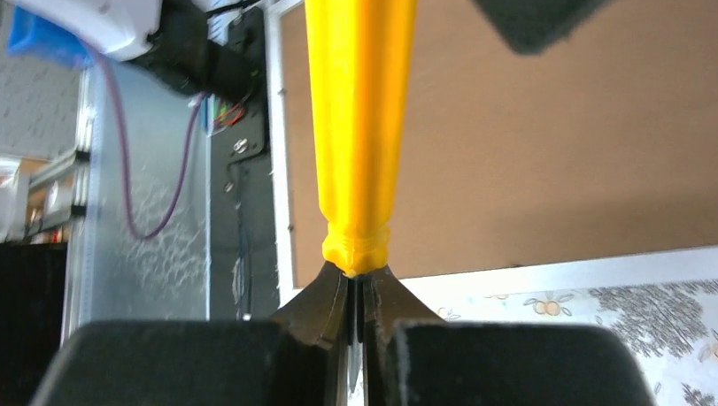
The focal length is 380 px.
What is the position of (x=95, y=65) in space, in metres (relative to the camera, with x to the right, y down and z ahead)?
(-0.544, -0.283, 0.782)

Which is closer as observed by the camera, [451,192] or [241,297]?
[451,192]

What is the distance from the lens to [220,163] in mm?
496

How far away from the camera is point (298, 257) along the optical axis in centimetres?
38.0

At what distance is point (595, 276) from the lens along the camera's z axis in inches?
9.82

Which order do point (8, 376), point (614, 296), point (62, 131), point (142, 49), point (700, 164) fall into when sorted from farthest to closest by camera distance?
point (62, 131) > point (8, 376) > point (142, 49) > point (614, 296) > point (700, 164)

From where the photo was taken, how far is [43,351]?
2.608 feet

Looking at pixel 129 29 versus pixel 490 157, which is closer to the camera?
pixel 490 157

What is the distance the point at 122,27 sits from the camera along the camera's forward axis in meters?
0.33

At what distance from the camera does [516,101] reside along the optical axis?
0.916 feet

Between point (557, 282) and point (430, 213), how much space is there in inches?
4.03

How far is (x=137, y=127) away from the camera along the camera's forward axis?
64.4 centimetres

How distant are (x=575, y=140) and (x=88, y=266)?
78.2cm

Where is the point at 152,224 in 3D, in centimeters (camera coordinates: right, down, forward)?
(-31.3, 3.2, 57.7)

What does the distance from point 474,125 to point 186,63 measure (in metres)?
0.28

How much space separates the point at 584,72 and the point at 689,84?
0.185ft

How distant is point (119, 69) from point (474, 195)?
2.373ft

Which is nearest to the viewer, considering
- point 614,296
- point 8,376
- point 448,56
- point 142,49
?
point 614,296

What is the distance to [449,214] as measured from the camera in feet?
0.98

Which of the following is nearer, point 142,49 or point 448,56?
point 448,56

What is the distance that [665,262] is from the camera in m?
0.22

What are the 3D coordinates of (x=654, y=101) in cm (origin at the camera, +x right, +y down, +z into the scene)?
(18.2, -6.3, 23.3)

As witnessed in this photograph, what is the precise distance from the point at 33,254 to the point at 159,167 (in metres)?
0.48
